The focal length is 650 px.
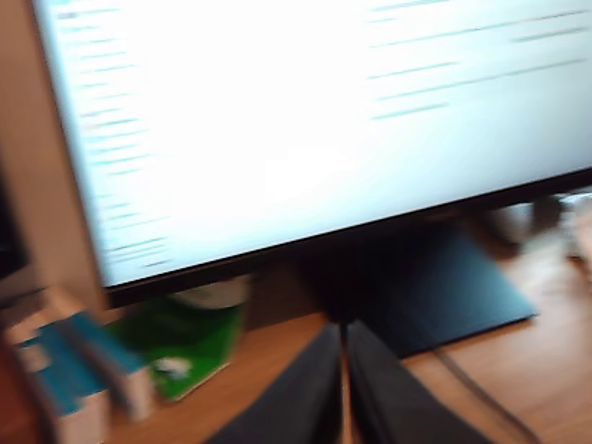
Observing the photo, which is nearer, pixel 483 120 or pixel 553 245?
pixel 483 120

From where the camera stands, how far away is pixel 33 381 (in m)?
0.51

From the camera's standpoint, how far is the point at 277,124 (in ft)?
1.50

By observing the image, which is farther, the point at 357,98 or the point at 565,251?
the point at 565,251

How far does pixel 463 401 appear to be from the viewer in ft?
1.73

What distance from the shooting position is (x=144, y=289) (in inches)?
19.04

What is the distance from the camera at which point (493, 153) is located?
0.53m

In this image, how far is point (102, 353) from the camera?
1.721 ft

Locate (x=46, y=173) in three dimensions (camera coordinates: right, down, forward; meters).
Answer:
(-0.202, -0.039, 0.540)

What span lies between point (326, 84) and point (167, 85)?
109 mm

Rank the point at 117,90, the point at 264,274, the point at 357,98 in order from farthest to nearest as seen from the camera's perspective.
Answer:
the point at 264,274
the point at 357,98
the point at 117,90

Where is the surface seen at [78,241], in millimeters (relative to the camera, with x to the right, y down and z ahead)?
(-189, 17, 578)

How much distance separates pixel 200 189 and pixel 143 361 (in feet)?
0.60

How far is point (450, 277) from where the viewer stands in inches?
25.46

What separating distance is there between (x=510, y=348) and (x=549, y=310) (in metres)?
0.07

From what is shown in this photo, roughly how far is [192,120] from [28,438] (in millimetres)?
250

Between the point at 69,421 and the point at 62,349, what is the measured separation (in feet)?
0.26

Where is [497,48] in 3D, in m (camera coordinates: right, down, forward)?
(0.153, -0.132, 0.486)

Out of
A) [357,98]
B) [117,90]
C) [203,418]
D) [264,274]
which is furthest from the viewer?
[264,274]

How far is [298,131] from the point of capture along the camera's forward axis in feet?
1.53

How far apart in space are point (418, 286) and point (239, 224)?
0.758 feet

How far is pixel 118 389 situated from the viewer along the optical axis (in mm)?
518

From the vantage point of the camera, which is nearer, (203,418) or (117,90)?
(117,90)
